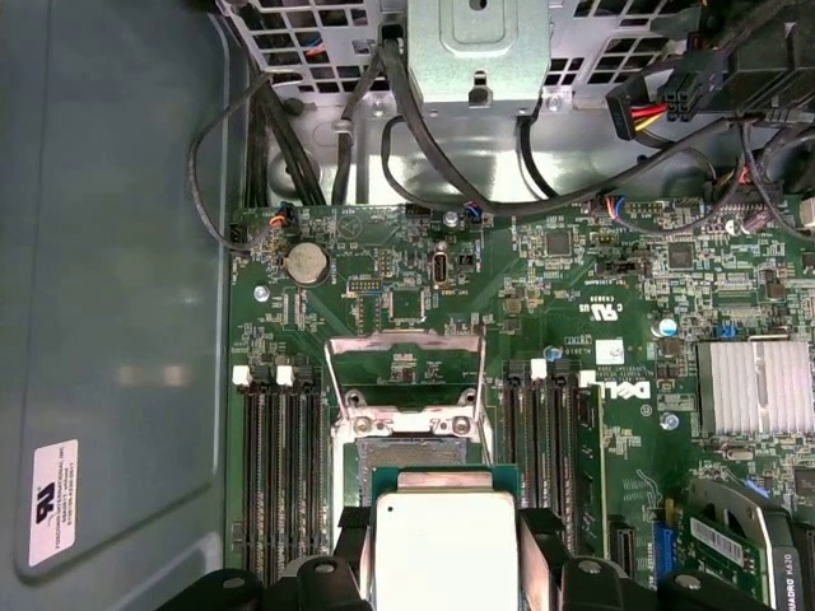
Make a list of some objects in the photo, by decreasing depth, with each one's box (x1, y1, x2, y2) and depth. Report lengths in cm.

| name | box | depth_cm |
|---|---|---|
| black cable | [244, 97, 270, 209] | 27.0 |
| black cable | [259, 87, 326, 206] | 26.7 |
| black cable | [331, 51, 382, 206] | 26.5 |
| black cable | [517, 95, 559, 199] | 25.4 |
| black cable | [186, 74, 271, 252] | 24.7 |
| black memory slot | [243, 391, 262, 574] | 24.3 |
| green computer motherboard | [227, 204, 815, 587] | 24.1 |
| black memory slot | [264, 388, 285, 584] | 24.1 |
| black memory slot | [303, 387, 325, 555] | 24.0 |
| black memory slot | [503, 377, 522, 465] | 23.6 |
| metal CPU socket bracket | [325, 331, 494, 518] | 23.3 |
| black memory slot | [542, 376, 581, 552] | 23.3 |
| black memory slot | [526, 381, 548, 508] | 23.3 |
| black cable | [614, 154, 745, 237] | 23.2 |
| black cable | [740, 122, 815, 243] | 23.1 |
| black cable | [635, 130, 718, 182] | 22.8 |
| silver heatsink | [698, 341, 815, 435] | 22.5 |
| black cable | [382, 41, 732, 218] | 18.1 |

